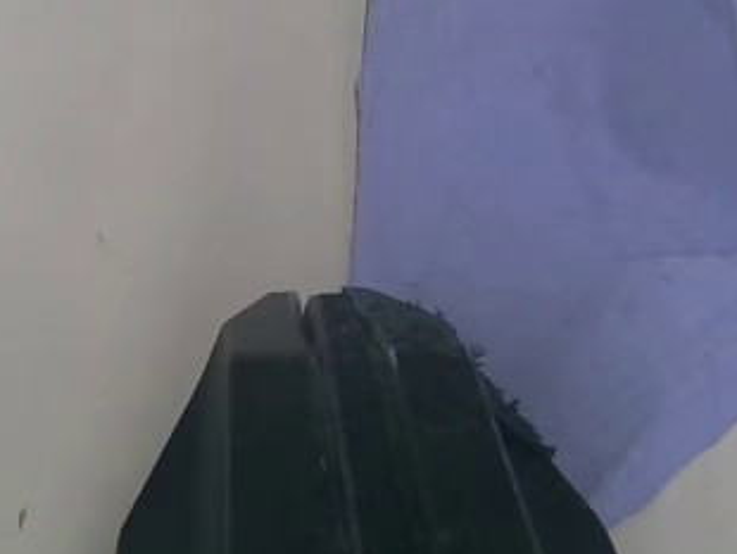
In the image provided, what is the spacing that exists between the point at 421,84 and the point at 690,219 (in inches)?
1.37

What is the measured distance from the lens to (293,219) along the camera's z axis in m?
0.11

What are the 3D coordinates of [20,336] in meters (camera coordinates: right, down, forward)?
(-0.038, 0.007, 0.100)

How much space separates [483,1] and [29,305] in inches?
2.65

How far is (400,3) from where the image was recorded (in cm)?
12.1

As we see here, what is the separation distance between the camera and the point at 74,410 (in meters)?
0.10

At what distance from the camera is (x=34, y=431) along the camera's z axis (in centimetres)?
9.4

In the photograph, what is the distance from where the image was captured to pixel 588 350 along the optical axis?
0.317ft

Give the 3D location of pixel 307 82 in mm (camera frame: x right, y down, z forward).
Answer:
(-8, -24, 117)

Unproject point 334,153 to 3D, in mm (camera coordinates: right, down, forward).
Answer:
(-4, -15, 112)

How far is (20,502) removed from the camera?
9.1 cm

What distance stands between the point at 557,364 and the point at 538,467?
2.9 centimetres

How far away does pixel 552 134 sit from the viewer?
0.11 metres

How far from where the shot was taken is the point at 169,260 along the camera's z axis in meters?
0.10

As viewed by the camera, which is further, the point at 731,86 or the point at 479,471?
the point at 731,86

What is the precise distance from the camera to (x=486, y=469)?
0.213 feet

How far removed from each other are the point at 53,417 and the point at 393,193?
0.04 meters

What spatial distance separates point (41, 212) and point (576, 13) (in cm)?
6.9

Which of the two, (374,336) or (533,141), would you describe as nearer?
(374,336)

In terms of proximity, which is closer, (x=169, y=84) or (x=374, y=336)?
(x=374, y=336)

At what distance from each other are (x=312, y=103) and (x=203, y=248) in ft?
0.08
